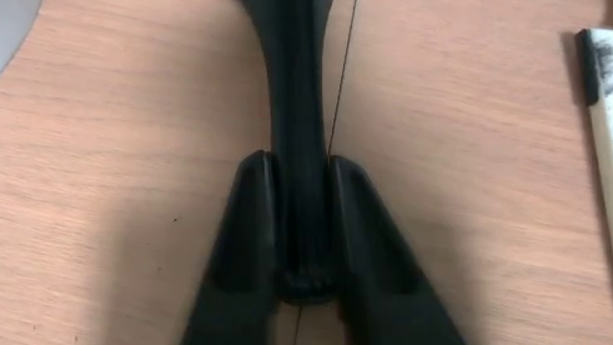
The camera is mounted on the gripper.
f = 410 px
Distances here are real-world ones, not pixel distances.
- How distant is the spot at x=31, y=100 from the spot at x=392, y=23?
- 15.3cm
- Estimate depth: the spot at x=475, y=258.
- 14.3cm
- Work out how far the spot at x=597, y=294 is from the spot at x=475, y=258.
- 4.1cm
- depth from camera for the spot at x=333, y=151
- 15.3cm
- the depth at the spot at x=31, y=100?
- 14.5cm
